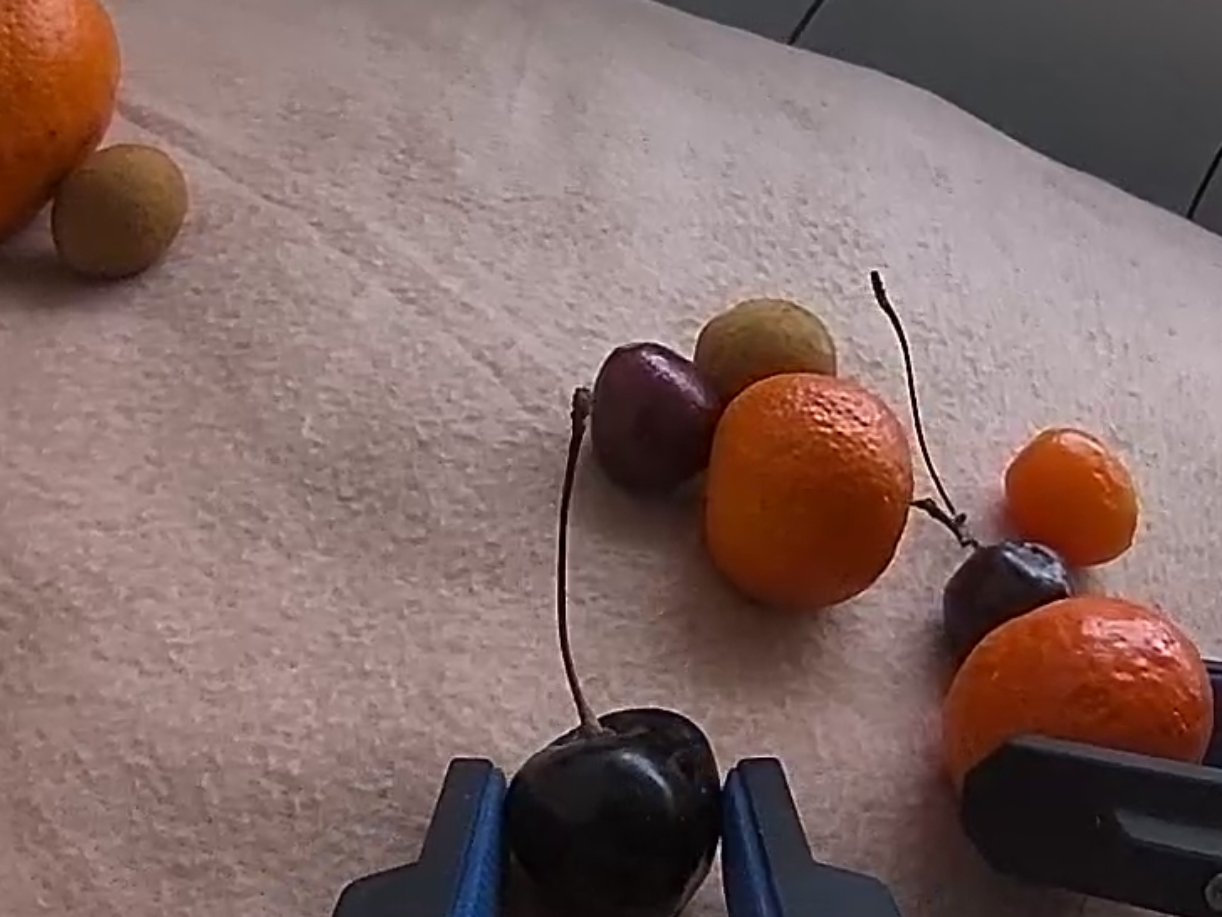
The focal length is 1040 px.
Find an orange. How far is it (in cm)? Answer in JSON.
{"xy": [808, 481], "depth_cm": 15.1}
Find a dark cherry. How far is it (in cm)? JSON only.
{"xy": [1004, 580], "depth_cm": 16.1}
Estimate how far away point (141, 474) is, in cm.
14.8
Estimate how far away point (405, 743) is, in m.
0.132
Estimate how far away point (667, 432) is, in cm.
16.9
